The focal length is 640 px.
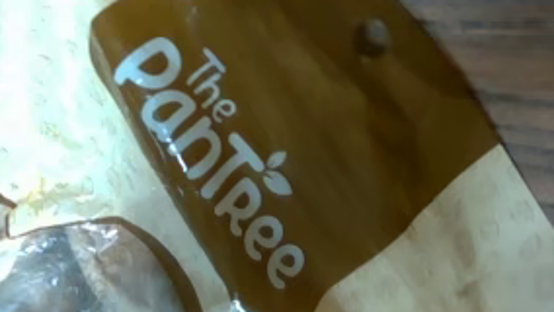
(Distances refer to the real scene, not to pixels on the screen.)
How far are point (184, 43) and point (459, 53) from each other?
57 millimetres

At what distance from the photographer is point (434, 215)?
5.58 inches

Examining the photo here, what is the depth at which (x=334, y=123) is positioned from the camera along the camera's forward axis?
13.4 centimetres

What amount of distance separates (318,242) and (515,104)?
0.051m

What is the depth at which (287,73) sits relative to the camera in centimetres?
13.2

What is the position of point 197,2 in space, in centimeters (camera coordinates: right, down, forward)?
(-1.6, -3.0, 12.7)

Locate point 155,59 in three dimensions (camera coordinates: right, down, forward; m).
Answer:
(-0.024, -0.019, 0.125)

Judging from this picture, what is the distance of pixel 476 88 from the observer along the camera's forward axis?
0.453 ft

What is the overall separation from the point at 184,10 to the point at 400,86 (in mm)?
48

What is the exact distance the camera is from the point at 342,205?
0.440 ft

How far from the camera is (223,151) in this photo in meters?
0.129

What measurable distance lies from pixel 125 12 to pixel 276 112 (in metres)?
0.036

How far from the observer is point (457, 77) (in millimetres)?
138

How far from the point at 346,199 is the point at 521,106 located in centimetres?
4.2

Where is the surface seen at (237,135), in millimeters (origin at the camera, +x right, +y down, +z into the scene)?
(-8, -4, 129)

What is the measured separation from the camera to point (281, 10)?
0.436ft

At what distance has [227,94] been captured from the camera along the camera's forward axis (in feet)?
0.421
